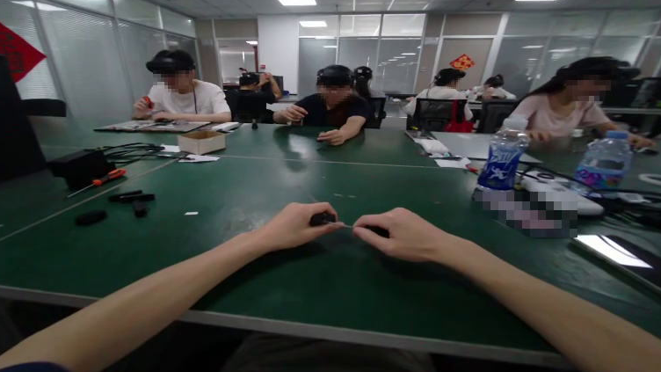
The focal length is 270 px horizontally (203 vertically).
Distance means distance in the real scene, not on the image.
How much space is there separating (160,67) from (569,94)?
1.98 metres

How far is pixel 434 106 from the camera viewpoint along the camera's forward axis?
2473 millimetres

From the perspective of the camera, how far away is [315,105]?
1388 millimetres

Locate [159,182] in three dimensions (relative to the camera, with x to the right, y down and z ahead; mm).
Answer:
(-411, -12, 631)

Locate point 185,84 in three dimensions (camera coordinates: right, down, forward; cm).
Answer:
(-75.6, -69.5, 125.9)

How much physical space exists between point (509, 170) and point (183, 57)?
152.8 cm

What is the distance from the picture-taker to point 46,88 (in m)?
2.98

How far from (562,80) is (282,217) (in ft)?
5.33

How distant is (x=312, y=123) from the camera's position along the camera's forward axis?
4.701ft

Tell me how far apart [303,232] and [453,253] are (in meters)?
0.19

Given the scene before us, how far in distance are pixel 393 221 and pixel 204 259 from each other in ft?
0.77

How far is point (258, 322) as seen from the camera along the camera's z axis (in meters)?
0.32

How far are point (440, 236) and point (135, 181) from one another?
2.147 feet

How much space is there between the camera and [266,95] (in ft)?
8.98

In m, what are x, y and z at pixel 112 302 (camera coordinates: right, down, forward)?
(-0.203, 0.141, 0.268)

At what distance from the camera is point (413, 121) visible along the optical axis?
8.984ft

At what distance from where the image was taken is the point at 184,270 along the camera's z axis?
0.31 meters

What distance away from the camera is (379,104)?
2488mm
